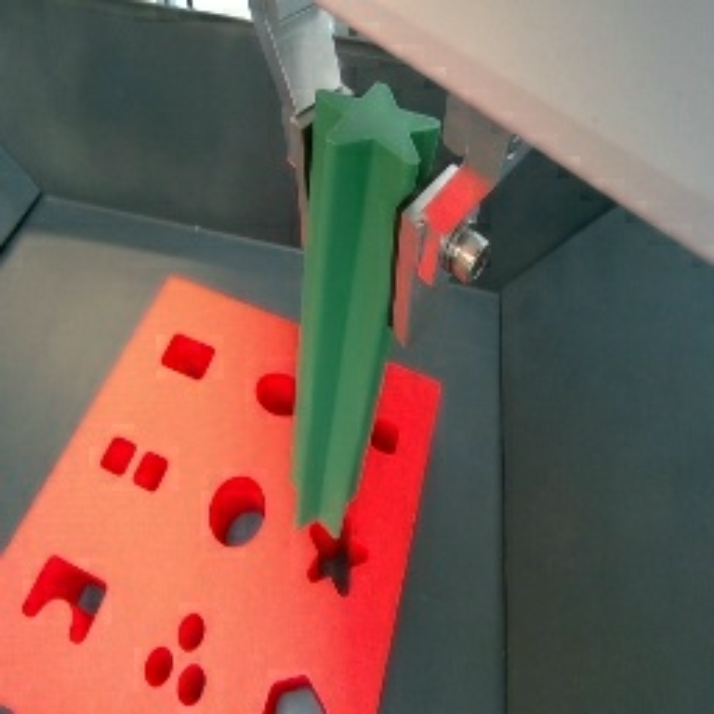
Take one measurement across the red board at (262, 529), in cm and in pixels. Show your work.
Physical size ≈ 23.3 cm
Edge pixels: (44, 485), (405, 558)
Size in the image = √((405 − 44)² + (558 − 485)²) = 368 px
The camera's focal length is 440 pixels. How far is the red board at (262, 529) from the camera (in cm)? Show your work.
Distance = focal length × physical size ÷ size in the image = 440 × 23.3 ÷ 368 = 27.9 cm
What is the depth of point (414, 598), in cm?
30.6
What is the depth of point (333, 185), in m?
0.120
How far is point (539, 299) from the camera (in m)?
0.388
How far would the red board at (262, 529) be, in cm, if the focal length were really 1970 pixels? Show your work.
Distance = focal length × physical size ÷ size in the image = 1970 × 23.3 ÷ 368 = 124.7 cm
